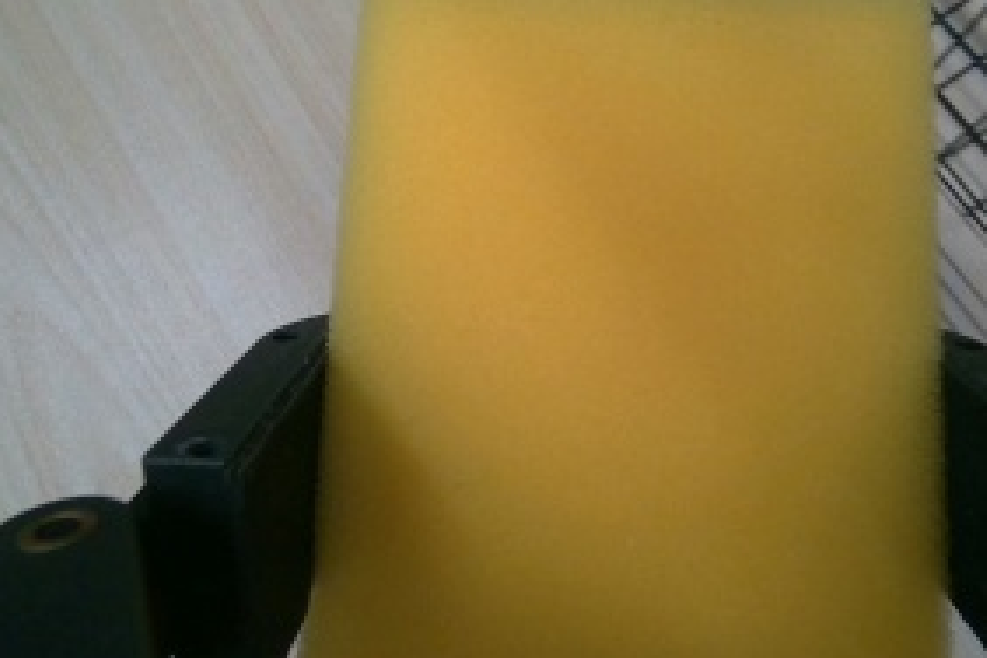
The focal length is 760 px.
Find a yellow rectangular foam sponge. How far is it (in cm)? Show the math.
Location: (628, 505)
Edge pixels: (330, 348), (936, 348)
Size in pixels = 936 − 330 = 606 px
True size ≈ 6.1 cm
Distance = focal length × true size ÷ size in pixels = 760 × 6.1 ÷ 606 = 7.7 cm
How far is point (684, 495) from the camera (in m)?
0.07
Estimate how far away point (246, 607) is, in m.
0.06
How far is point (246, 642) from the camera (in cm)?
6.3
